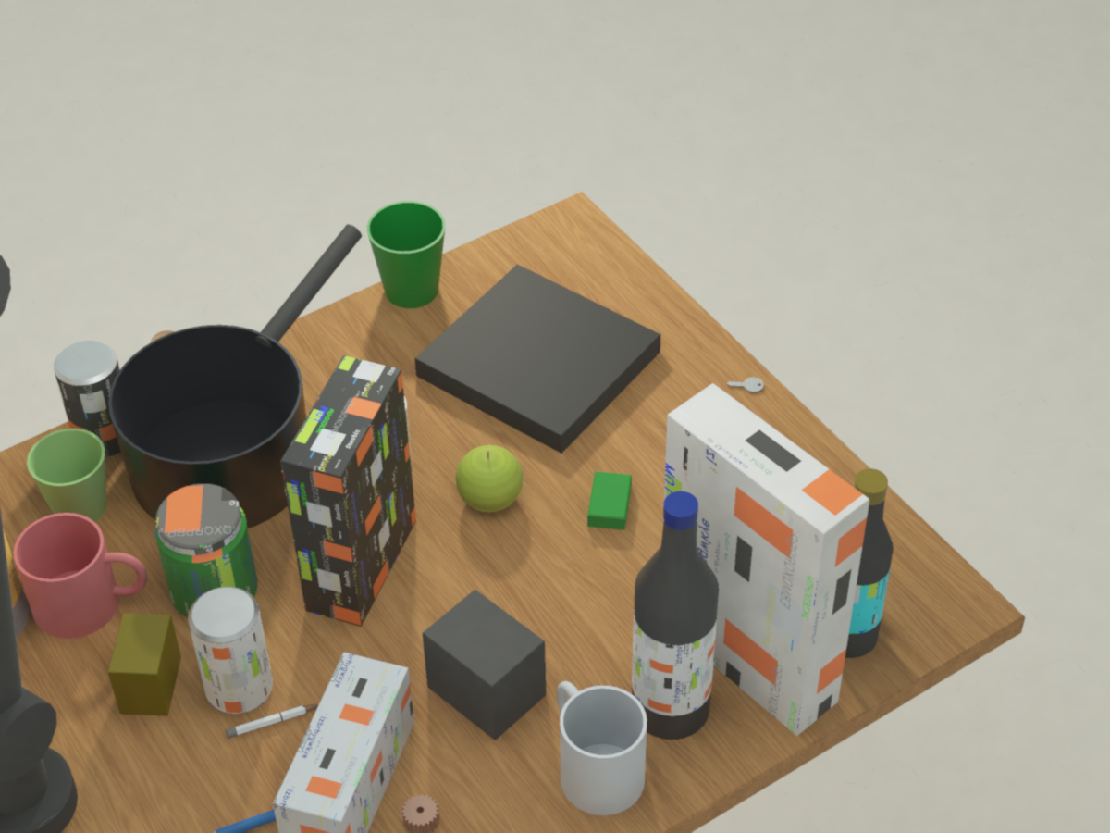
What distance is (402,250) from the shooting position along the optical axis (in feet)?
7.70

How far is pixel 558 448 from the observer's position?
2.17m

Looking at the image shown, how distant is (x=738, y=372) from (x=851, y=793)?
919mm

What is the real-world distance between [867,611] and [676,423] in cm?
29.6

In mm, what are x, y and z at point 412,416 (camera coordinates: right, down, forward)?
(-157, 1, 2211)

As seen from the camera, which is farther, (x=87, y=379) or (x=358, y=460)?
(x=87, y=379)

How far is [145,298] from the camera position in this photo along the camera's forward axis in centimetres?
364.6

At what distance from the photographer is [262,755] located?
1912 mm

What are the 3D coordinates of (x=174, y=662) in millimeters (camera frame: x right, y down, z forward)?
(-372, 240, 1962)

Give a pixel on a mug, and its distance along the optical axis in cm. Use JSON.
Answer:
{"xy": [601, 733], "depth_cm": 189.8}

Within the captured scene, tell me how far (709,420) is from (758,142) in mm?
2222

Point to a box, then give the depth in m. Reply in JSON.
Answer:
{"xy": [485, 664], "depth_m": 1.873}

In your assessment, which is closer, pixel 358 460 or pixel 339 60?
pixel 358 460

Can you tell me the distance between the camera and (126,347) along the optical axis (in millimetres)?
3560

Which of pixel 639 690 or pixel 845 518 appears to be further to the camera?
pixel 639 690

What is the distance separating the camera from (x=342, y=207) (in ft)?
12.50

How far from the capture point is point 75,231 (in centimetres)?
377.3

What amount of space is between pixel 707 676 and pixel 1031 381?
5.813 ft

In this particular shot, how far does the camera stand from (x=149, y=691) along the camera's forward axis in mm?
1915
